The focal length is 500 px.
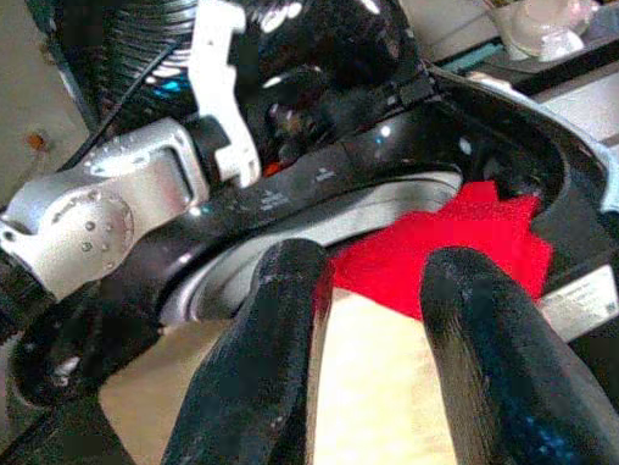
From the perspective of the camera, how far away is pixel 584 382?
60 millimetres

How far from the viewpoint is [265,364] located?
2.50 inches

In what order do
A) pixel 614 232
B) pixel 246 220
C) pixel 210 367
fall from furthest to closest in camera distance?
1. pixel 246 220
2. pixel 614 232
3. pixel 210 367

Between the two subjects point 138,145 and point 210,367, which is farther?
point 138,145

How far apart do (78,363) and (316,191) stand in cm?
42.3

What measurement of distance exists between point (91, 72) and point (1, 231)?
47.6 cm

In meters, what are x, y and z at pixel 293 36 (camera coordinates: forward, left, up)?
(0.630, 0.022, 0.256)

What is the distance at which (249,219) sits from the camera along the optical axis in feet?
2.57

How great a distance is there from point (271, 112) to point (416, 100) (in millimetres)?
396

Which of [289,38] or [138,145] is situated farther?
[289,38]

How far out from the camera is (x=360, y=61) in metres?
0.67

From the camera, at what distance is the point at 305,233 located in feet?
2.70

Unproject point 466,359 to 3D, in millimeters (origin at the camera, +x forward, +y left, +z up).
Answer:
(72, -23, -19)

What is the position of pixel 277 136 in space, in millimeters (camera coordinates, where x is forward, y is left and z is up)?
(357, 24, 70)

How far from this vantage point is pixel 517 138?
450 millimetres

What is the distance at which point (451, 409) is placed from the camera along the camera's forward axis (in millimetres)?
83

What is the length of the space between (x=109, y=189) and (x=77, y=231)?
2.8 cm

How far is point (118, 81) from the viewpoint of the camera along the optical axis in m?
0.65

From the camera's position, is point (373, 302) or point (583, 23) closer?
point (373, 302)

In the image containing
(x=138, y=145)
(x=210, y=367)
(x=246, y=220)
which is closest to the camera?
(x=210, y=367)

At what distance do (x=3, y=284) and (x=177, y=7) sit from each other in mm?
485

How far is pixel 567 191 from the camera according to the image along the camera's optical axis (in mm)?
362

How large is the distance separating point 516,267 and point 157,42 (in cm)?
52.6
